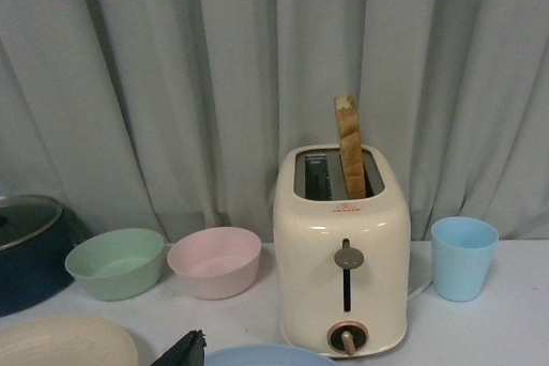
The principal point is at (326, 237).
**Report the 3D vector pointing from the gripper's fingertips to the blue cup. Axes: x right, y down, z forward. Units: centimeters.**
(14.2, 2.0, 38.5)

